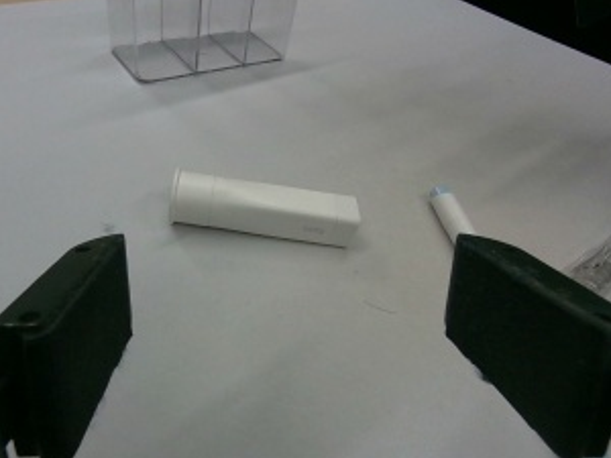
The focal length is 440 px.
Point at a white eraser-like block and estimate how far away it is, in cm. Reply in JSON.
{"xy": [280, 212], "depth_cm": 20.4}
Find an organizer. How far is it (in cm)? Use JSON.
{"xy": [188, 29], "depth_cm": 29.2}
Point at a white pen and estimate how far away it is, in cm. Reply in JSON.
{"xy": [442, 200], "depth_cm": 24.1}
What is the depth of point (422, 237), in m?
0.233
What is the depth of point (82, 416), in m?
0.071
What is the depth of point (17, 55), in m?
0.306
